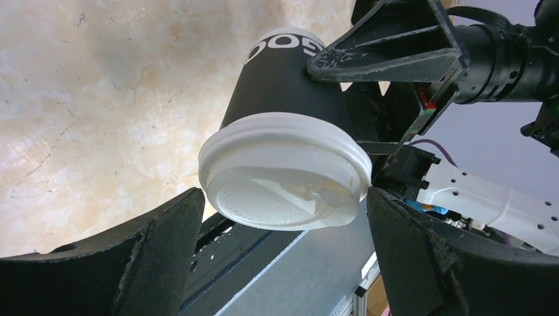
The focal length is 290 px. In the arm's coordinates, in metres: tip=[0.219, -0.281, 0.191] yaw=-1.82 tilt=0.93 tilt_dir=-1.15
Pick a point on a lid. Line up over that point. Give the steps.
Lid: pixel (286, 167)
Going straight down, the gripper lands at: (284, 195)
Error right in the image ≈ -0.013 m
Error up in the image ≈ 0.023 m
Image right, in the arm's axes = (cos(yaw), sin(yaw)) = (cos(-1.82), sin(-1.82)) = (-0.247, -0.969)
Image up, in the arm's axes = (-sin(yaw), cos(yaw)) = (0.969, -0.247)
Move = error right × image right + error up × image up = -0.013 × (-0.247, -0.969) + 0.023 × (0.969, -0.247) = (0.025, 0.007) m
Target = tip + move = (0.219, -0.281) + (0.025, 0.007) = (0.244, -0.274) m
Length of the move = √(0.025² + 0.007²) = 0.026 m
Already lined up (within 0.02 m)? 0.026 ≥ 0.02, so no
